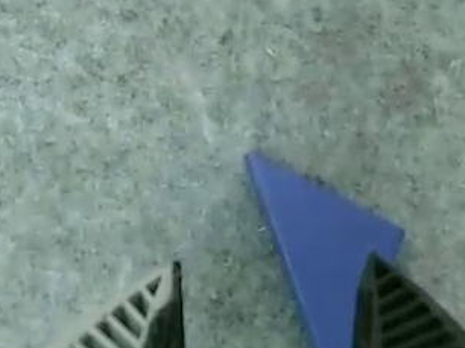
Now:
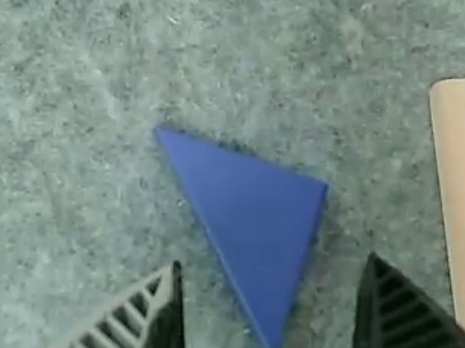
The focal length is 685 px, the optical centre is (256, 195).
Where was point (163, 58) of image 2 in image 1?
[258, 87]
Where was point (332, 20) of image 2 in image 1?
[420, 71]
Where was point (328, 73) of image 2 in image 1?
[412, 122]
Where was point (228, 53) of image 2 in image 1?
[320, 91]
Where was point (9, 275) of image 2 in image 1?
[93, 278]
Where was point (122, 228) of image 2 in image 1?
[203, 246]
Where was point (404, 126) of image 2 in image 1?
out of view
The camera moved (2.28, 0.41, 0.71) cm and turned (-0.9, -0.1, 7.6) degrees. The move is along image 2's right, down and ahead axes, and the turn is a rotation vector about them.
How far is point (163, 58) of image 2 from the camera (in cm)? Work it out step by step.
Match in image 1: (258, 87)
Lens distortion: small
Corrected for the turn = (258, 87) rotated by (0.9, 0.1, -7.6) degrees = (244, 77)
Parallax in x = 244 - 163 = 81 px
Pixels from centre = 244 - 256 = -12 px
Depth = (focal length · move right - pixels from centre · move ahead) / parallax = (685 · 2.28 - (-12) · 0.71) / 81 = (1561.8 - (-8.52)) / 81 = 1570.32 / 81 = 19.4 cm
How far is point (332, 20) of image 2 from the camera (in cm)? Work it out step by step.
Match in image 1: (420, 71)
Lens distortion: small
Corrected for the turn = (420, 71) rotated by (0.9, 0.1, -7.6) degrees = (403, 39)
Parallax in x = 403 - 332 = 71 px
Pixels from centre = 403 - 256 = 147 px
Depth = (focal length · move right - pixels from centre · move ahead) / parallax = (685 · 2.28 - 147 · 0.71) / 71 = (1561.8 - 104.37) / 71 = 1457.43 / 71 = 20.5 cm
